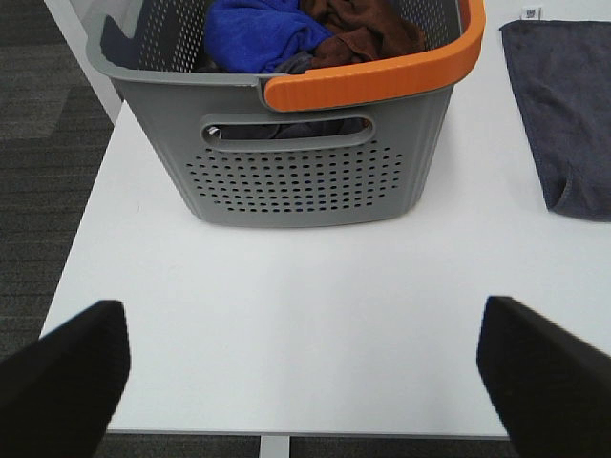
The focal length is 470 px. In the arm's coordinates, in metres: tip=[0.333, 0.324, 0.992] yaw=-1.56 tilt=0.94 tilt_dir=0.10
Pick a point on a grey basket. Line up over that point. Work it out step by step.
Grey basket: at (305, 161)
Spot straight below the gripper: (334, 448)
Error right in the image ≈ -0.013 m
Error up in the image ≈ 0.179 m
Image right, in the arm's axes = (cos(yaw), sin(yaw)) = (cos(-1.56), sin(-1.56)) = (0.011, -1.000)
Image up, in the arm's axes = (-sin(yaw), cos(yaw)) = (1.000, 0.011)
Move = error right × image right + error up × image up = -0.013 × (0.011, -1.000) + 0.179 × (1.000, 0.011) = (0.179, 0.015) m
Goal = tip + move = (0.333, 0.324) + (0.179, 0.015) = (0.512, 0.339) m
Length of the move = √(0.179² + 0.015²) = 0.180 m
Already lined up (within 0.02 m)? 0.180 ≥ 0.02, so no
